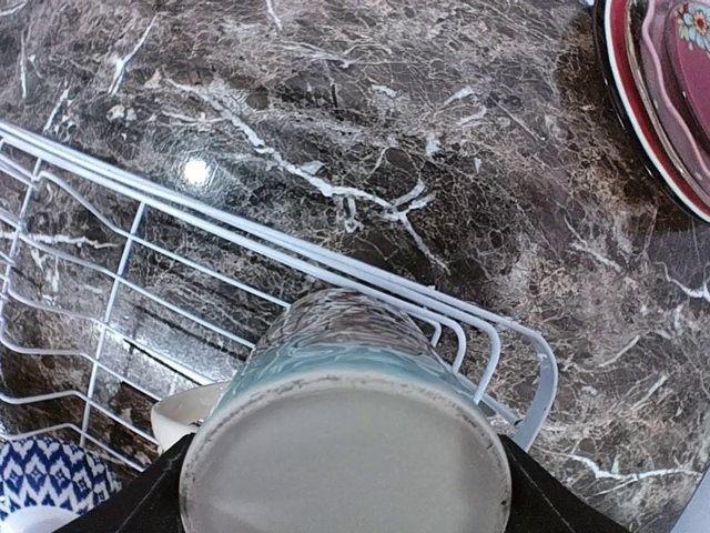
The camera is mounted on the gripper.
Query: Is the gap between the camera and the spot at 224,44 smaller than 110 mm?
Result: no
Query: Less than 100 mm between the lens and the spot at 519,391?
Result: no
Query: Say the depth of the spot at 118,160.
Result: The camera is 228 mm from the spot at 118,160.
